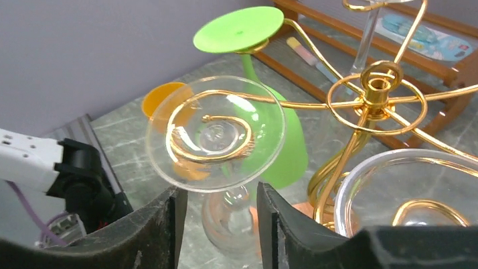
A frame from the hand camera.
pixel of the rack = (376, 84)
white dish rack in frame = No
